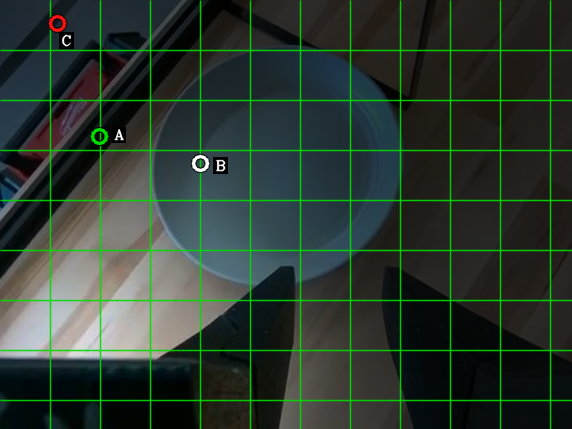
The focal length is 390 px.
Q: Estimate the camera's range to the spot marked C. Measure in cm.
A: 156 cm
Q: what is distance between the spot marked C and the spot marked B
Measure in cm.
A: 164 cm
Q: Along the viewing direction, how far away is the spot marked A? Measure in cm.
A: 34 cm
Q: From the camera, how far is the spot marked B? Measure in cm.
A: 33 cm
